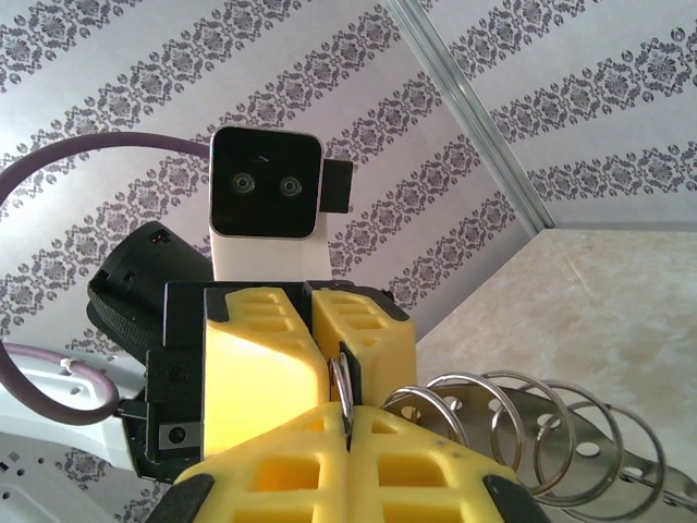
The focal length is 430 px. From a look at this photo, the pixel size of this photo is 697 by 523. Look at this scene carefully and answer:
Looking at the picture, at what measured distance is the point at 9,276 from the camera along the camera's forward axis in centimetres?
64.7

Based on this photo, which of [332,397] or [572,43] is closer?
[332,397]

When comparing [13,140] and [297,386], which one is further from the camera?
[13,140]

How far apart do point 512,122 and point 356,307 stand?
0.72 metres

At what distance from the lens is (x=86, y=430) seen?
26.7cm

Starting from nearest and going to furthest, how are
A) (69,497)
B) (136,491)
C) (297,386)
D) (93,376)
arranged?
(297,386) < (93,376) < (69,497) < (136,491)

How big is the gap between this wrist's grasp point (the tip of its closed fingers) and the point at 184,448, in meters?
0.10

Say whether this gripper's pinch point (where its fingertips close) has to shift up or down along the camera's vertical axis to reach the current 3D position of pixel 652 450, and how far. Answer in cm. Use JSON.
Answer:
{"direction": "down", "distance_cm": 12.0}

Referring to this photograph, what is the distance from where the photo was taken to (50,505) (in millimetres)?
384

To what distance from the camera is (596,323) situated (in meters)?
0.52

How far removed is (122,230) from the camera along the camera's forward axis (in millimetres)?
679

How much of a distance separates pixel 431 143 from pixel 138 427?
0.69 meters

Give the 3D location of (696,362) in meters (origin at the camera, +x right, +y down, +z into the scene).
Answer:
(0.324, 0.090, 0.395)

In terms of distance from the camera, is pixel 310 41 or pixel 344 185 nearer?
pixel 344 185

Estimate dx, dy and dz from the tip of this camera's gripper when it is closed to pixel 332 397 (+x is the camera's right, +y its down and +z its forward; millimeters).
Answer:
(-4, -6, 2)

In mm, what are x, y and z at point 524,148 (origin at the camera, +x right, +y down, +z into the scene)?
(316, -211, 766)

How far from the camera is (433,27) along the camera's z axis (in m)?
0.74

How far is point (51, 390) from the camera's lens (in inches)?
10.97

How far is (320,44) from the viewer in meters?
0.73

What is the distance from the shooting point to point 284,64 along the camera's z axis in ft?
2.35

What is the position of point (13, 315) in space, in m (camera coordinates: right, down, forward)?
(-0.518, 0.076, 0.654)

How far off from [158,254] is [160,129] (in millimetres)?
532

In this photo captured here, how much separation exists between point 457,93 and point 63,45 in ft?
2.10

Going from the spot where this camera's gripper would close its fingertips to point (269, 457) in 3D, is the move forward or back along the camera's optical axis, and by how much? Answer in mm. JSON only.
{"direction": "back", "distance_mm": 23}

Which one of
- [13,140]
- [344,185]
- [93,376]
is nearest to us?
[344,185]

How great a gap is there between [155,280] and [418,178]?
639 millimetres

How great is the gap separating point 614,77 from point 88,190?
30.00 inches
